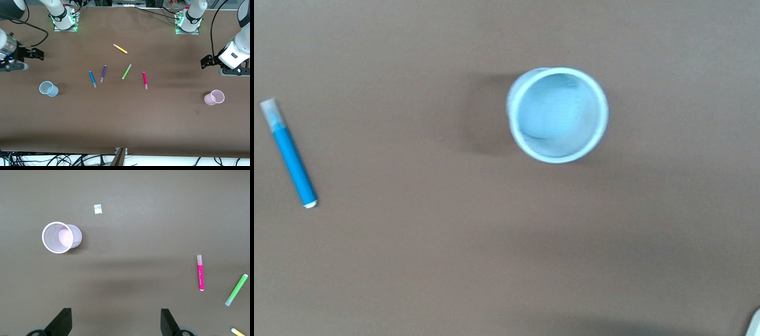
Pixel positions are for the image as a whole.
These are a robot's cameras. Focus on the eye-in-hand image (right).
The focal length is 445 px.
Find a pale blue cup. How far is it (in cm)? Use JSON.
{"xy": [556, 114], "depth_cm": 50.8}
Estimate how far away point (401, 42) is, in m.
0.486
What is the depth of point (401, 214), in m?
0.550
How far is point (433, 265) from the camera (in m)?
0.573
